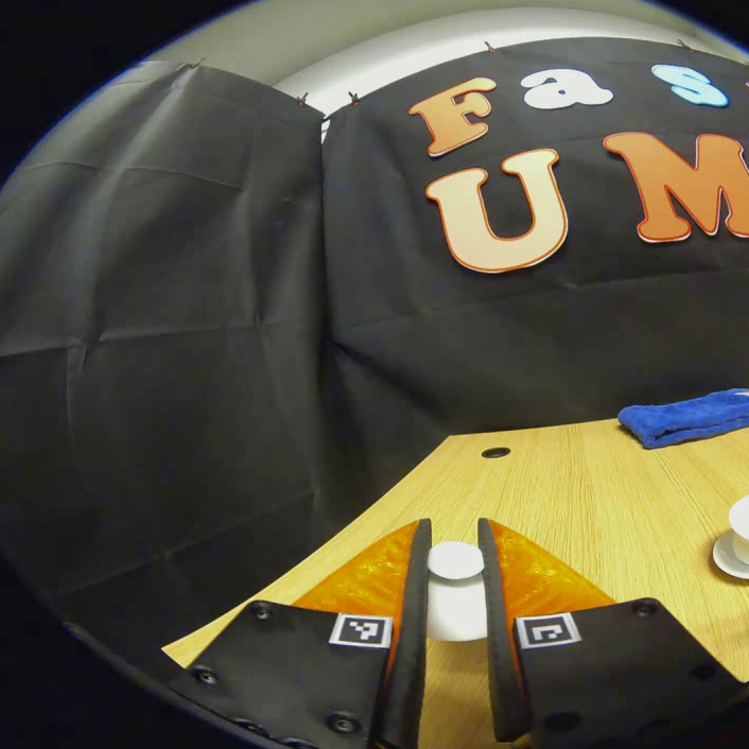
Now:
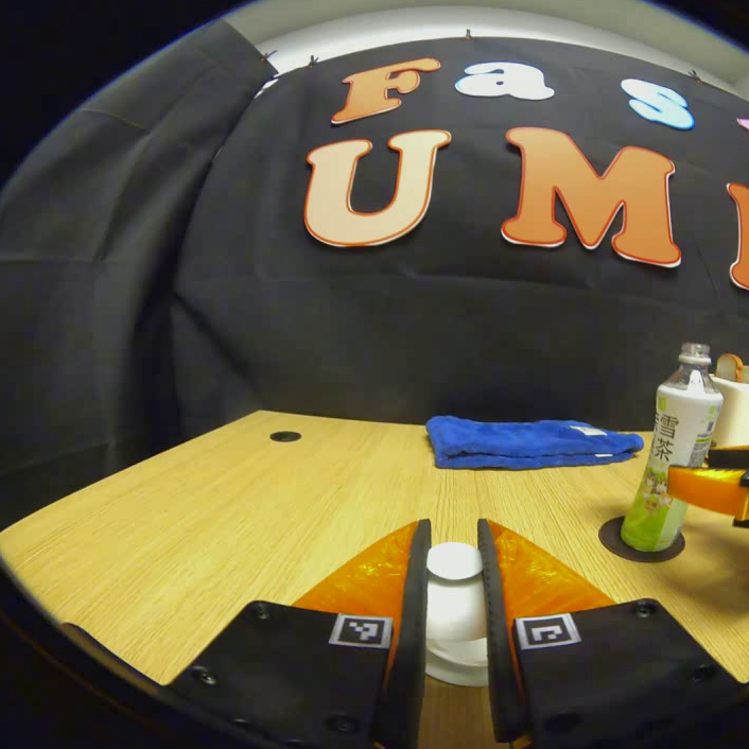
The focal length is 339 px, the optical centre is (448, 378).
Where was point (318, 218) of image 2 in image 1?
[465, 249]
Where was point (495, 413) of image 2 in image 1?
[672, 396]
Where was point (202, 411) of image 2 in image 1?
[390, 447]
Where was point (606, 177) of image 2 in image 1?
[698, 167]
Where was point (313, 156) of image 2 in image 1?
[431, 191]
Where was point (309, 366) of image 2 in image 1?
[496, 385]
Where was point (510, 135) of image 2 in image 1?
[607, 143]
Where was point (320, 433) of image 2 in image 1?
[524, 443]
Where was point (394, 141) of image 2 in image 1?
[506, 166]
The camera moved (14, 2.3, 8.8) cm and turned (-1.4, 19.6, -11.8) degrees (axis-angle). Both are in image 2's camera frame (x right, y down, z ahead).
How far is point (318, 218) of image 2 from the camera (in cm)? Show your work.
In image 1: (465, 249)
Lens distortion: too large to triangulate
Depth by eye ≈ 60.6 cm
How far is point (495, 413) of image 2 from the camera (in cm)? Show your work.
In image 1: (672, 396)
Lens distortion: too large to triangulate
Depth by eye ≈ 66.0 cm
